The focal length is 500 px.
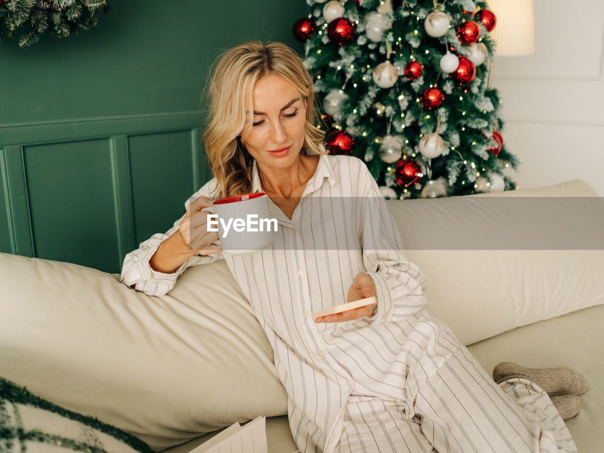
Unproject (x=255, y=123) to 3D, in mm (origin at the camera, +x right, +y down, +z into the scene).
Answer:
(-120, -264, 1268)

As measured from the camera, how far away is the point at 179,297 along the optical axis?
124 cm

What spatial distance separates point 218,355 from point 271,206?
0.38 meters

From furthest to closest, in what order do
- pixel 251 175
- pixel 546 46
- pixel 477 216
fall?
1. pixel 546 46
2. pixel 477 216
3. pixel 251 175

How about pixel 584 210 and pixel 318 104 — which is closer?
pixel 584 210

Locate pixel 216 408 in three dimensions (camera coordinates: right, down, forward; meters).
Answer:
(-0.20, 0.42, 1.14)

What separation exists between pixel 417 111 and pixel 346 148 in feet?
1.18

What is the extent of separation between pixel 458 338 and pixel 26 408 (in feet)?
4.24

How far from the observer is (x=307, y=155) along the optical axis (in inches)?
58.2

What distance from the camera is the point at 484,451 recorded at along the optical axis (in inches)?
39.2

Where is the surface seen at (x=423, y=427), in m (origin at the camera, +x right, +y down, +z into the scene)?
(0.28, 0.46, 1.14)

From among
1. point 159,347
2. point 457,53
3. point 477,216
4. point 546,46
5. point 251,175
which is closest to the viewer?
point 159,347

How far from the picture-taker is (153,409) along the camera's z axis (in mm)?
1063

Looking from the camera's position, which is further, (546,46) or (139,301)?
(546,46)

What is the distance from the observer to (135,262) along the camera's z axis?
1204 mm

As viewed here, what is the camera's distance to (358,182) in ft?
4.55

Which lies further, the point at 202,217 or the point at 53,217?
the point at 53,217

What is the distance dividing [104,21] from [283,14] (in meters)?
1.03

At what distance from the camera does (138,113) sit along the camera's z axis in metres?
2.16

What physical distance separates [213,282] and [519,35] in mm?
2153

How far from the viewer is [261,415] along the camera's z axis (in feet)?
4.02

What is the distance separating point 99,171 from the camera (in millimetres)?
2075

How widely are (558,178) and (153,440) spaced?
9.93 feet
